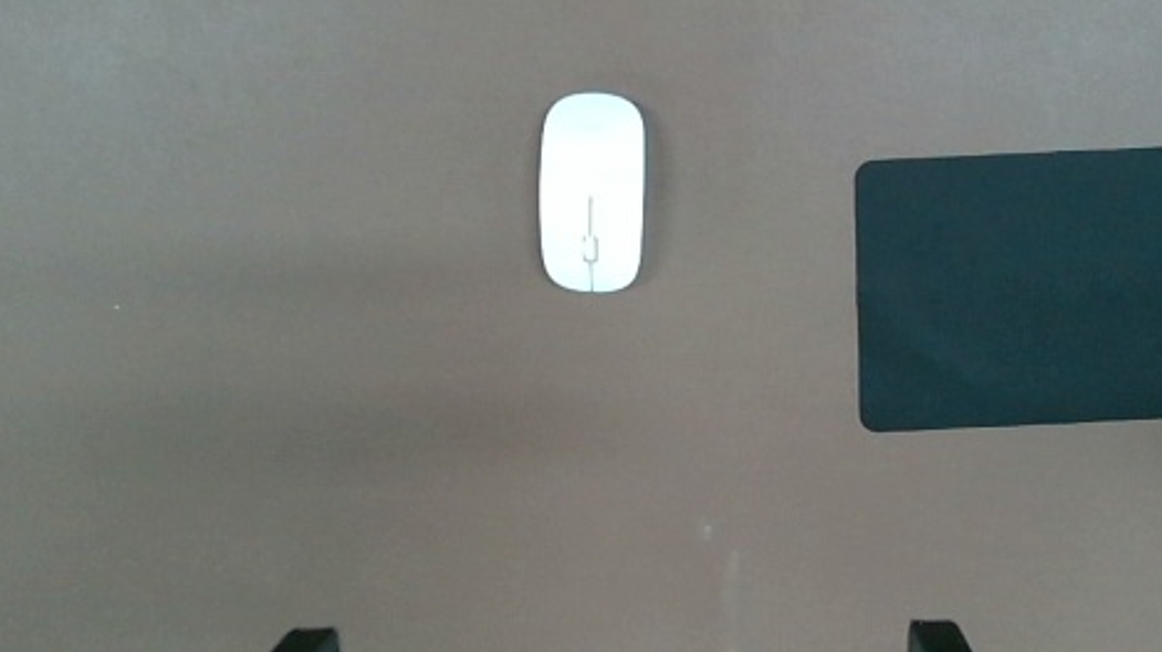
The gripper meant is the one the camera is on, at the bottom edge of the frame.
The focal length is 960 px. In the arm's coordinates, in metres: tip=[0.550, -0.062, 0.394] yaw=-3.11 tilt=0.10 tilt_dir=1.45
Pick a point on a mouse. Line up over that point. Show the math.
Mouse: pixel (592, 193)
Going straight down, the gripper lands at: (682, 256)
Error right in the picture ≈ -0.050 m
Error up in the picture ≈ 0.040 m
Picture right, in the arm's axes = (cos(yaw), sin(yaw)) = (cos(-3.11), sin(-3.11)) = (-1.000, -0.032)
Picture up, in the arm's axes = (-sin(yaw), cos(yaw)) = (0.032, -1.000)
Move = error right × picture right + error up × picture up = -0.050 × (-1.000, -0.032) + 0.040 × (0.032, -1.000) = (0.051, -0.038) m
Target = tip + move = (0.550, -0.062) + (0.051, -0.038) = (0.601, -0.100) m
Distance to move = √(0.051² + (-0.038)²) = 0.064 m
Lined up before the move (within 0.02 m)? 0.064 ≥ 0.02, so no
